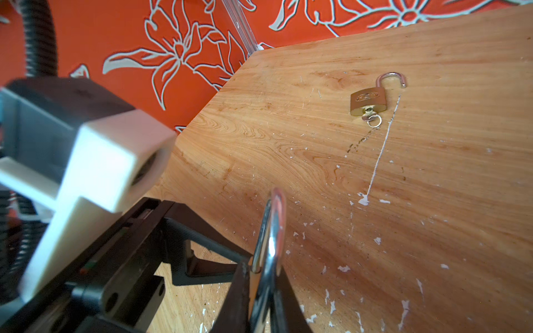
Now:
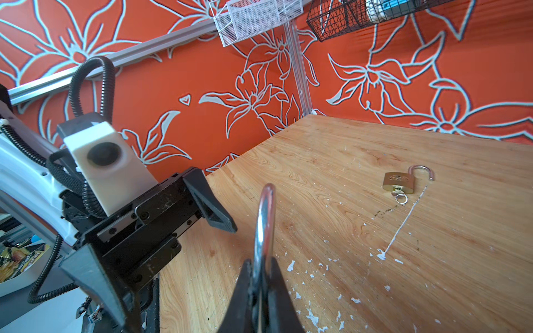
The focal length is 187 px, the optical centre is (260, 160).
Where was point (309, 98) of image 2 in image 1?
[250, 30]
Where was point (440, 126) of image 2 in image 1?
[401, 19]
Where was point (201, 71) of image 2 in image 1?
[86, 25]
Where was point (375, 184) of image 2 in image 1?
[342, 113]
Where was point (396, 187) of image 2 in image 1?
[365, 109]
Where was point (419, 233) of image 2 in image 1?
[402, 158]
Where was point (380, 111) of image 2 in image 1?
[332, 22]
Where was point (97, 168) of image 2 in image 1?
moved
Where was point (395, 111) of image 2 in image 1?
[349, 15]
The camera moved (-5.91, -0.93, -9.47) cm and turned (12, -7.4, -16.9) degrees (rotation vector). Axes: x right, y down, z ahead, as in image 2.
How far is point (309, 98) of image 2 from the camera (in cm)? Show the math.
Match in image 1: (250, 30)
Lens distortion: small, but non-square pixels can throw off triangulation
Depth by eye ≈ 85.9 cm
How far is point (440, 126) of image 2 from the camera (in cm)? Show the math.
Match in image 1: (401, 19)
Lens distortion: small, but non-square pixels can throw off triangulation
Depth by eye ≈ 48.1 cm
